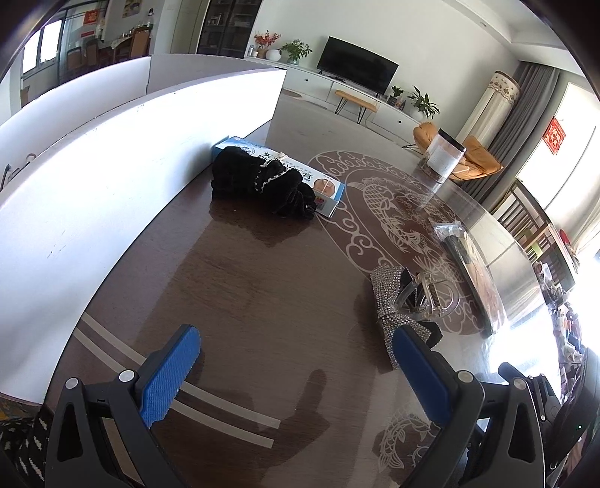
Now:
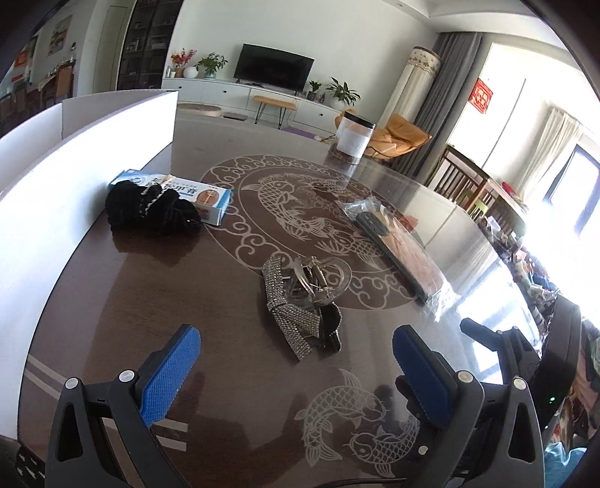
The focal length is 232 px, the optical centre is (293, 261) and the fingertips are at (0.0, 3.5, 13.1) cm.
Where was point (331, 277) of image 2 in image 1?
[443, 297]
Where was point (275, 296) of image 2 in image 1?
[388, 303]
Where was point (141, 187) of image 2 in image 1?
[256, 158]
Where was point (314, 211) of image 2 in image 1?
[411, 224]
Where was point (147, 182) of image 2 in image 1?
[258, 154]
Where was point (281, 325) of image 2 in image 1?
[386, 333]
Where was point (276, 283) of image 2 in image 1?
[390, 291]
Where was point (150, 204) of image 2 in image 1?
[271, 179]
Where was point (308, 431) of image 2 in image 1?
[386, 438]
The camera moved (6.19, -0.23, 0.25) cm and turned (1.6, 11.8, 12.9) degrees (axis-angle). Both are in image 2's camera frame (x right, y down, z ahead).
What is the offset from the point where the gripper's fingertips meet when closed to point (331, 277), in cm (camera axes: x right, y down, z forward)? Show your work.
In image 1: (443, 297)
Lens distortion: too large to triangulate
Estimated depth: about 18.4 cm
Right of the camera = (x - centre x) * depth / focal length = (331 - 293) * 18.4 / 232 = 3.0 cm
Down from the camera = (y - centre y) * depth / focal length = (277 - 261) * 18.4 / 232 = 1.3 cm
Offset = (right, down, depth) - fingertips = (3.0, 1.3, 18.4) - (0.0, 3.5, 13.1) = (3.0, -2.2, 5.3) cm
Between the fingers? no
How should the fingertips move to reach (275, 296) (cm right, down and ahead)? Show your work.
In image 1: (388, 303)
Lens distortion: too large to triangulate
Estimated depth: about 19.2 cm
Right of the camera = (x - centre x) * depth / focal length = (275 - 293) * 19.2 / 232 = -1.5 cm
Down from the camera = (y - centre y) * depth / focal length = (296 - 261) * 19.2 / 232 = 2.9 cm
Offset = (right, down, depth) - fingertips = (-1.5, 2.9, 19.2) - (0.0, 3.5, 13.1) = (-1.5, -0.6, 6.1) cm
Between the fingers? no
